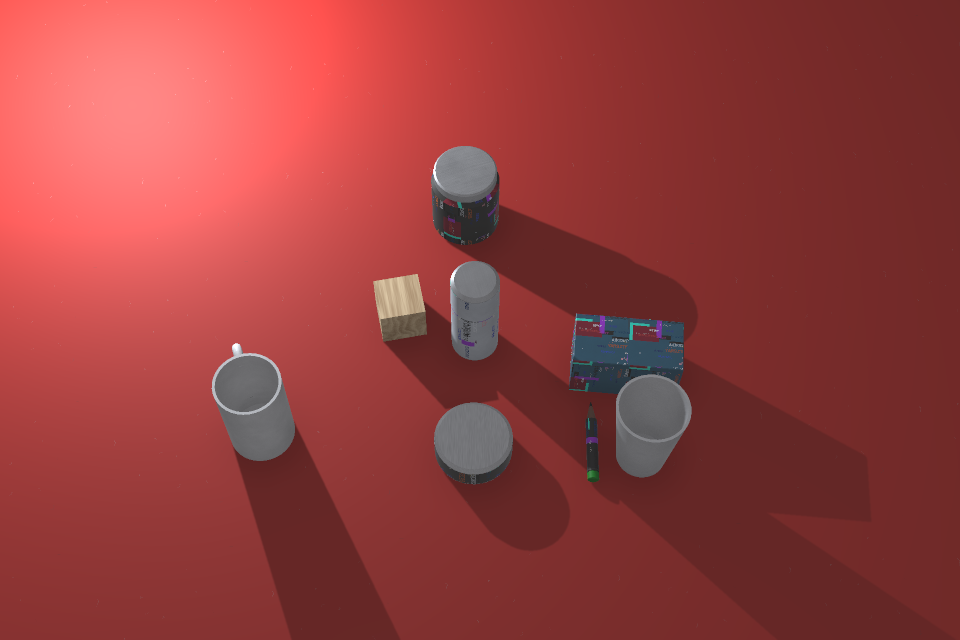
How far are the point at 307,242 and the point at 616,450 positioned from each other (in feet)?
1.494

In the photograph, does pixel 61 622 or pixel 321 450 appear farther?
pixel 321 450

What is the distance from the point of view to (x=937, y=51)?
166.5 cm

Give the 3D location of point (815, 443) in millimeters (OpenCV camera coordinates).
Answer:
(370, 136, 1372)

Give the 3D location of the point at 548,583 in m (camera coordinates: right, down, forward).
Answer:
(0.071, 0.273, 1.289)

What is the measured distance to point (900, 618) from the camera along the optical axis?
1273mm

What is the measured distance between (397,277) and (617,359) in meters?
0.269

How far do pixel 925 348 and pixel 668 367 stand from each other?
0.325 metres

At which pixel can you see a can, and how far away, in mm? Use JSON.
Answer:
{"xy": [474, 309], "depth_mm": 1320}

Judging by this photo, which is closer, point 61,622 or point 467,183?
point 61,622

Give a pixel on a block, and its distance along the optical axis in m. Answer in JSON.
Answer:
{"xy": [400, 307], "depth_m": 1.398}

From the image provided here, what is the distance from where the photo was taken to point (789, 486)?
134.6cm

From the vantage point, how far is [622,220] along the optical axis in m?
1.522

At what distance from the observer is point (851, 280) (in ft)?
4.856

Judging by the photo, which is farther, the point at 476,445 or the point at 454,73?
the point at 454,73

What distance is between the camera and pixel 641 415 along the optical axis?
1343 mm

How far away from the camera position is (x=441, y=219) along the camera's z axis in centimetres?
147.0

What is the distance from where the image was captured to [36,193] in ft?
5.044

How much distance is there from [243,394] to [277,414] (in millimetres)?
82
